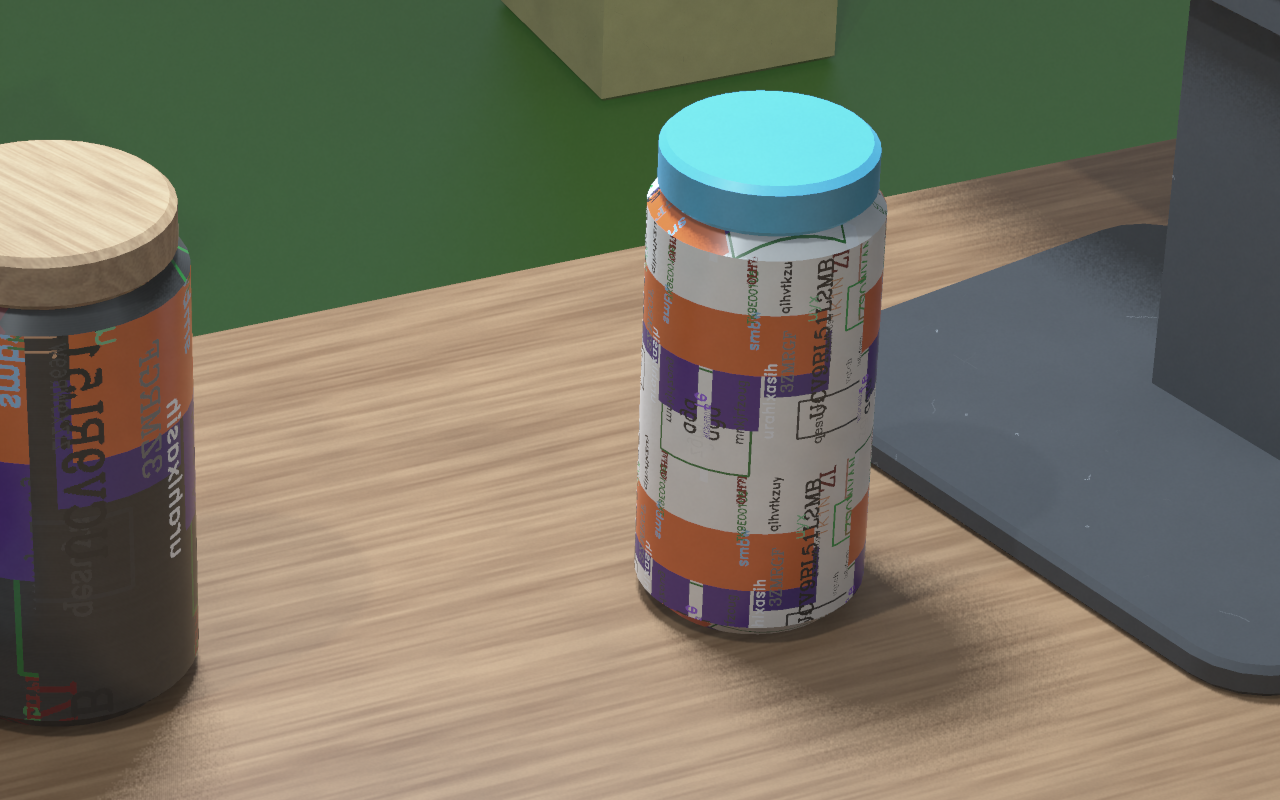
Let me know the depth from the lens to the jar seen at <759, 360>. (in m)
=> 1.22
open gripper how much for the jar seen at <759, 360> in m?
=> 0.06
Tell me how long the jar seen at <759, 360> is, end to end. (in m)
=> 0.15
